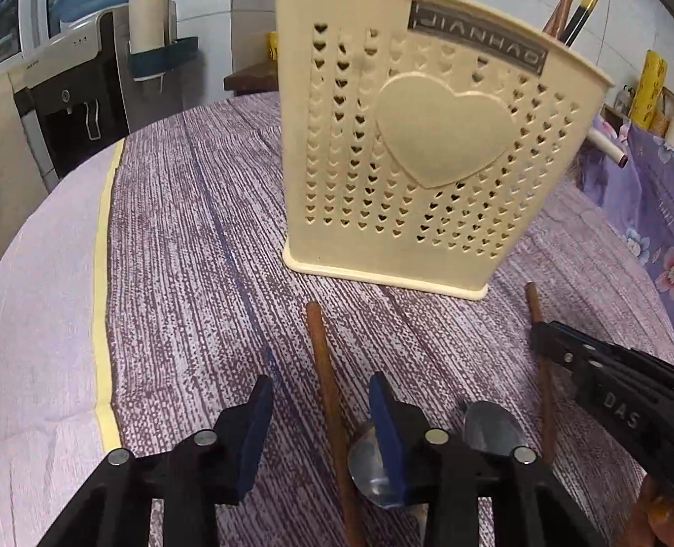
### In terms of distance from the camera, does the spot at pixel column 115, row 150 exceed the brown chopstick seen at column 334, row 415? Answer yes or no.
Yes.

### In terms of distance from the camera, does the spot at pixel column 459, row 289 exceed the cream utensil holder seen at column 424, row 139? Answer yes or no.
Yes.

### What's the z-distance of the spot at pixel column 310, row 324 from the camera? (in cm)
14.8 cm.

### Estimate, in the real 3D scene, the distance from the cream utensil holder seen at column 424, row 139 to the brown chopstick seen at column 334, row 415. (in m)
0.119 m.

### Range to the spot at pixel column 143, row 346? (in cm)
13.1 cm.

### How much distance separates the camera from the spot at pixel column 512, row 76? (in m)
0.080 m.

